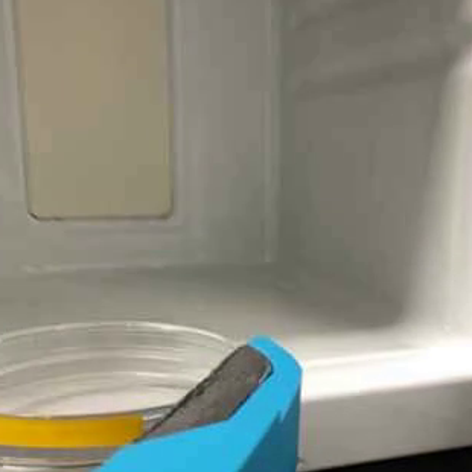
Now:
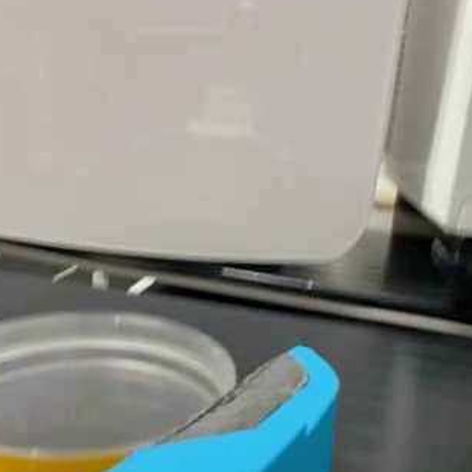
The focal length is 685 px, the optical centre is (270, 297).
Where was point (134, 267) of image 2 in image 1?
out of view
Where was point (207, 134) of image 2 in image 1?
out of view
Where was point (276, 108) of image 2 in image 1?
out of view
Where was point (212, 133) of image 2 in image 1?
out of view
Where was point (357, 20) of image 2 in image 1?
out of view
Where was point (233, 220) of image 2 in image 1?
out of view
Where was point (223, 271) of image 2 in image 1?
out of view
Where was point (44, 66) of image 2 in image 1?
out of view
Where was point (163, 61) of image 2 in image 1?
out of view
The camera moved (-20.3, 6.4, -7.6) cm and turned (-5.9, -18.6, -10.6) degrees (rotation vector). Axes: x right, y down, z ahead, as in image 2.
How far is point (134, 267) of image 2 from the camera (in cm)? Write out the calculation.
Match in image 1: out of view, so can't triangulate
Depth by eye ≈ 39.4 cm
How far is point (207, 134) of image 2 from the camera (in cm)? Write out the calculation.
Match in image 1: out of view, so can't triangulate
Depth by eye ≈ 35.9 cm
